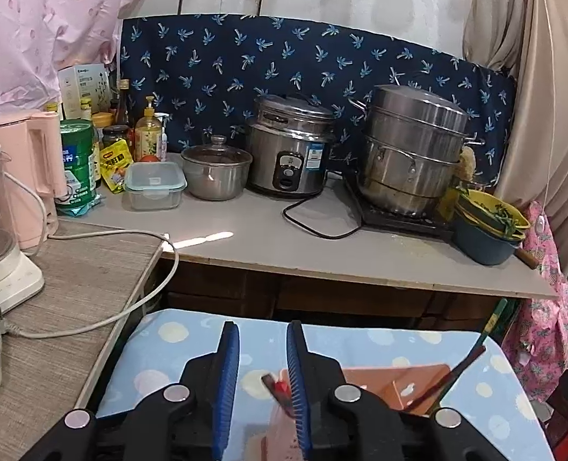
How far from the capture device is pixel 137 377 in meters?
0.388

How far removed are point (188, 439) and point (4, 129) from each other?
574 mm

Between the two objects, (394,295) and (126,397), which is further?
(394,295)

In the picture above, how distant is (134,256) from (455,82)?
1.166m

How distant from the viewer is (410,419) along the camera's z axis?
0.070 meters

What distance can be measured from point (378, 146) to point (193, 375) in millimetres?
806

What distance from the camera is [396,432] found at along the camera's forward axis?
0.062m

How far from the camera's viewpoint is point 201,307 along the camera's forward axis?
2.684 ft

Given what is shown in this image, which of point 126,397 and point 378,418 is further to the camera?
point 126,397

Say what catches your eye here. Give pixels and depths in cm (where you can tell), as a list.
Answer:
- pink utensil holder (295, 456)
- red-tipped chopstick (276, 386): 19.3 cm

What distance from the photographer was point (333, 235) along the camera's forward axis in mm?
777

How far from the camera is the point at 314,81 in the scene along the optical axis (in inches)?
39.90

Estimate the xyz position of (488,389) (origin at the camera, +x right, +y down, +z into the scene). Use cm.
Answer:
(35.7, 26.7, 43.8)

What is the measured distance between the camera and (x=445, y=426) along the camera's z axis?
0.061 m

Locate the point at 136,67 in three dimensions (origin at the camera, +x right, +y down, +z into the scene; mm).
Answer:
(-506, -582, 977)

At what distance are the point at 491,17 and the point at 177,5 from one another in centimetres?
117.8

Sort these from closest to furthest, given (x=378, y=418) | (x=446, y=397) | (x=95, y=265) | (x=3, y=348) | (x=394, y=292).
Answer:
(x=378, y=418) < (x=3, y=348) < (x=446, y=397) < (x=95, y=265) < (x=394, y=292)

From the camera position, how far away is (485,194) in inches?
33.81
